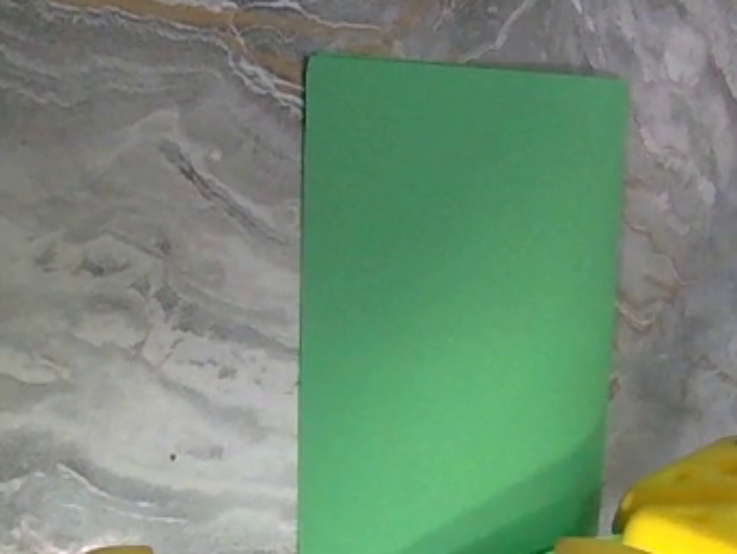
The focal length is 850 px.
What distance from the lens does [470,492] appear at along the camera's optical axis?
17.8 centimetres

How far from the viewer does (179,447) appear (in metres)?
0.123

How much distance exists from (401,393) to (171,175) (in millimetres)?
65

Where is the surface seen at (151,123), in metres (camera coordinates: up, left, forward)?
(0.020, 0.029, 0.112)

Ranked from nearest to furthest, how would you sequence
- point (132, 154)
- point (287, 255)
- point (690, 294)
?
1. point (132, 154)
2. point (287, 255)
3. point (690, 294)

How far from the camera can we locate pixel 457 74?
0.511ft

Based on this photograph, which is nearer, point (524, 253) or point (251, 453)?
point (251, 453)

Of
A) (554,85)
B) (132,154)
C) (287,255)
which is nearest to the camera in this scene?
(132,154)

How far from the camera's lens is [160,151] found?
0.113m

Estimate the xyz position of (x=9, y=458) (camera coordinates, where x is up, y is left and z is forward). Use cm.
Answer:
(-2.3, 4.5, 10.4)

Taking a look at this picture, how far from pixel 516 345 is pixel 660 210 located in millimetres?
68

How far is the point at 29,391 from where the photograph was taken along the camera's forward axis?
0.344 ft

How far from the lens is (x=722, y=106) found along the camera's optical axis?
0.797 feet

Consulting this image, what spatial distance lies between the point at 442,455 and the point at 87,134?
9.8 centimetres

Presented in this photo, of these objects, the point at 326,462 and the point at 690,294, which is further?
the point at 690,294

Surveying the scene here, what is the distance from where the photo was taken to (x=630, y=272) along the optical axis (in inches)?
8.52

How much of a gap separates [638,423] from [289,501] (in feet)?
0.418

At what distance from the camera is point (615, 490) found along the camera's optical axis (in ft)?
0.753

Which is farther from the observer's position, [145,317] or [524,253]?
[524,253]

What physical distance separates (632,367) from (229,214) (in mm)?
140

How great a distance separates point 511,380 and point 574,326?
0.026 metres

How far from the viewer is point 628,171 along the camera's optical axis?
0.681 feet

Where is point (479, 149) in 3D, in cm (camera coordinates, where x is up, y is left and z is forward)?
(2.4, -2.1, 16.3)
